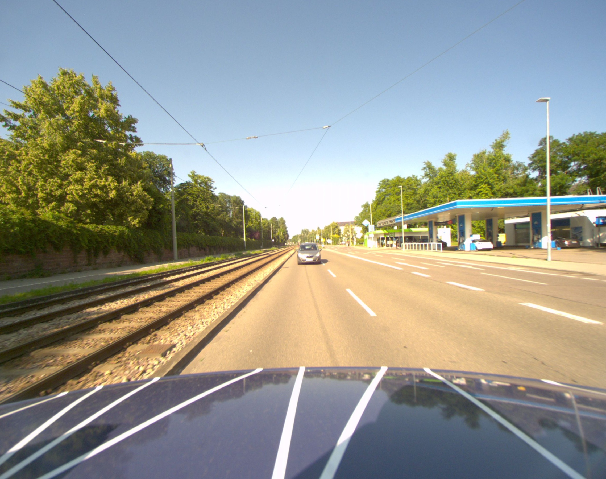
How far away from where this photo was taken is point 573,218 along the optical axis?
30578 millimetres

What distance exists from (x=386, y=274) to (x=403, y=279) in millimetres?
1608

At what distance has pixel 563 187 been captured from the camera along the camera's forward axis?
4005cm

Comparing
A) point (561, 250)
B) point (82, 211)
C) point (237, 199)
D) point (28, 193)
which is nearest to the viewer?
point (28, 193)

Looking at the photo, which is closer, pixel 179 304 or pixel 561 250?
pixel 179 304

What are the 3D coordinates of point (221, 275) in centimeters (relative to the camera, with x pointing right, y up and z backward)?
(-450, -202, -1331)

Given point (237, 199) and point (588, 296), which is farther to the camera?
point (237, 199)

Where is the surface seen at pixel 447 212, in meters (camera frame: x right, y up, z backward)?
(16.72, 3.11, -28.30)

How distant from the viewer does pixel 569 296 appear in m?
6.90

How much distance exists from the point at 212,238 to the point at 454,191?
5230 centimetres

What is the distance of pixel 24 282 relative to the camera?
37.3ft

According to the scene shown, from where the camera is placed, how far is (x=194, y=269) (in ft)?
59.1

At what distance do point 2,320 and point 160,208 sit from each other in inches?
710

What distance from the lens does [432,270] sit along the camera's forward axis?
1315 cm

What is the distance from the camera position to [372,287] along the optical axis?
869 centimetres

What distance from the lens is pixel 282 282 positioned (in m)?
10.6

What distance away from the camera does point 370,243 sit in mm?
63214

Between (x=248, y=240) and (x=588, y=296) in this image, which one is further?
(x=248, y=240)

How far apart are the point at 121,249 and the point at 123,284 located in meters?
9.16

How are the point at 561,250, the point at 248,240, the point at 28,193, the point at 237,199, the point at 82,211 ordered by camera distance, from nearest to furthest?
the point at 28,193
the point at 82,211
the point at 561,250
the point at 248,240
the point at 237,199

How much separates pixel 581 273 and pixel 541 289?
6620mm

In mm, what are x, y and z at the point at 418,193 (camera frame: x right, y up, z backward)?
(35518, 14043, -74902)

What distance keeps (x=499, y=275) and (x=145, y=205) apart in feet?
80.6
